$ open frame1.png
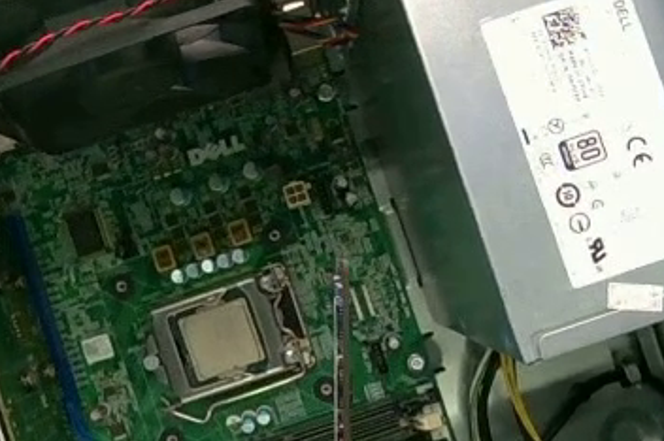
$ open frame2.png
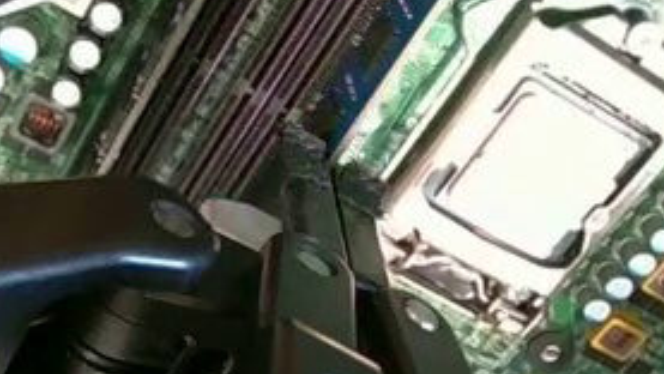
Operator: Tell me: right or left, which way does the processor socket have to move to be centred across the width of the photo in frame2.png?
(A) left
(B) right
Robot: A
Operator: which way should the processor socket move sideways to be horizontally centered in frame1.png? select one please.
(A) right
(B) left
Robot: A
